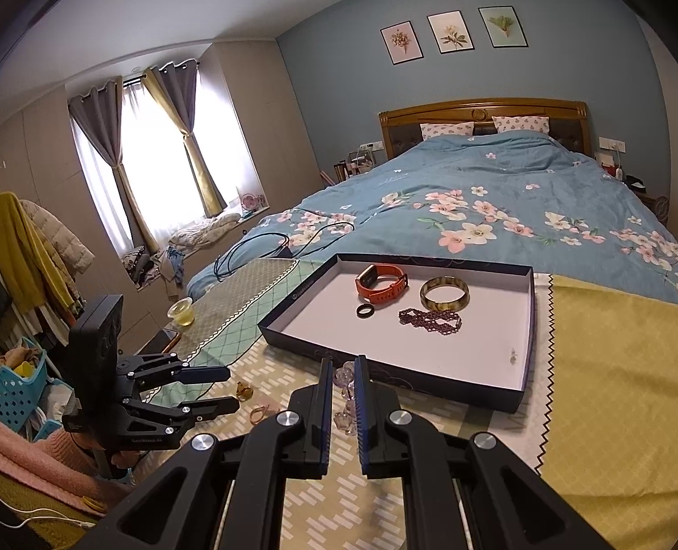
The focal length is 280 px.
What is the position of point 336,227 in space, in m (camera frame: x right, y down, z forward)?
(-0.011, -0.173, 0.994)

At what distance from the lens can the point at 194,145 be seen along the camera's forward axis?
7.098 ft

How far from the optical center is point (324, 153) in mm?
2858

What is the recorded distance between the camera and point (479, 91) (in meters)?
1.598

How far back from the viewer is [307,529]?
0.132 metres

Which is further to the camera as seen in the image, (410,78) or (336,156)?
(336,156)

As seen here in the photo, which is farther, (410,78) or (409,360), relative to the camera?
(410,78)

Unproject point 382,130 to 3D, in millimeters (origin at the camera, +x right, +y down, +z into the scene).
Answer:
(392, -1336, 2253)

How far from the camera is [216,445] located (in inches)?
2.41

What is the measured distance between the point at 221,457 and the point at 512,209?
89.9 cm

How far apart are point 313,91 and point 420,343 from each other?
9.905 feet

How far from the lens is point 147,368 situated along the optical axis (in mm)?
225

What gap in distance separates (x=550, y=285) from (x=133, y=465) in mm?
550

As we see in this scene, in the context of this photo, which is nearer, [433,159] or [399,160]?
[433,159]

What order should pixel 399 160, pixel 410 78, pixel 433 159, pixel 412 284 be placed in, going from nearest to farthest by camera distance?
pixel 412 284
pixel 433 159
pixel 399 160
pixel 410 78

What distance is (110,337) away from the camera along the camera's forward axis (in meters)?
0.170

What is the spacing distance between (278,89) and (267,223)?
214.9 centimetres

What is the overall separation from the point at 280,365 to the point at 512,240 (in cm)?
53.8

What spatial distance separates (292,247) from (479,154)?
132.2cm

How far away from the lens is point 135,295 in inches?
65.13

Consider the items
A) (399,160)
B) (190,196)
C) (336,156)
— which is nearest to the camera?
(399,160)

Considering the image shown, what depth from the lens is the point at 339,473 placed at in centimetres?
17.1

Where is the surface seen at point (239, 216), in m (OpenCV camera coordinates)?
(-0.911, -0.555, 2.382)
